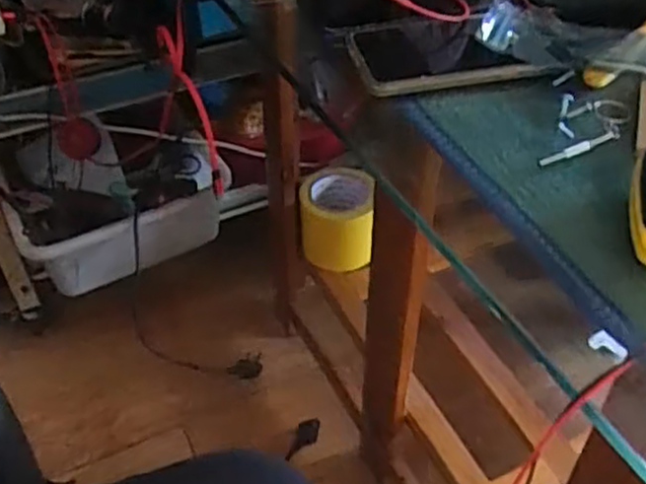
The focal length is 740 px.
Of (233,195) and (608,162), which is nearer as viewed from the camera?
(608,162)

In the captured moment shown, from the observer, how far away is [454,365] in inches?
39.98

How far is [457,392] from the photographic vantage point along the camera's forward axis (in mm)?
1041

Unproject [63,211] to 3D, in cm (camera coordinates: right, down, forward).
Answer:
(-36.6, -4.4, 106.0)

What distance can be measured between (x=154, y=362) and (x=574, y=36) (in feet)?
2.70

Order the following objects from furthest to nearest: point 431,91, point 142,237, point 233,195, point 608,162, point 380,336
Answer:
point 233,195 → point 142,237 → point 380,336 → point 431,91 → point 608,162

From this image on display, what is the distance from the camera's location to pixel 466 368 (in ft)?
3.34

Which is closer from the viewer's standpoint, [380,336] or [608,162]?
[608,162]

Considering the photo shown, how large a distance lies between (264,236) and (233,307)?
5.36 inches

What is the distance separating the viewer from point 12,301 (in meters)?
1.17

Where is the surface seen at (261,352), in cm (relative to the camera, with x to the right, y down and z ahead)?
(-9.4, 17.1, 116.1)

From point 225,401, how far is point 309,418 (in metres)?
0.13

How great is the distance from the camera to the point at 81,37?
102.5 cm

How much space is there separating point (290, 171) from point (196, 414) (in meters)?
0.39

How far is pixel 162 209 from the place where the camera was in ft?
3.32

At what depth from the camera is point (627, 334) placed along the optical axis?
37.0 centimetres

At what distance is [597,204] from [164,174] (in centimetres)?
81.8

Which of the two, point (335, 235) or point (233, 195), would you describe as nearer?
point (335, 235)

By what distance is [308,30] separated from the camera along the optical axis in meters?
0.65

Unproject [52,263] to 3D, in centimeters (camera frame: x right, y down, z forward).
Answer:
(-35.0, 2.8, 97.5)

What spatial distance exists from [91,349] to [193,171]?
342mm

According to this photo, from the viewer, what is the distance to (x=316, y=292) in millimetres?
1114

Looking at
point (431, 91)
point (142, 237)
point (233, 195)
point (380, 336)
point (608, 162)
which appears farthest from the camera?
point (233, 195)
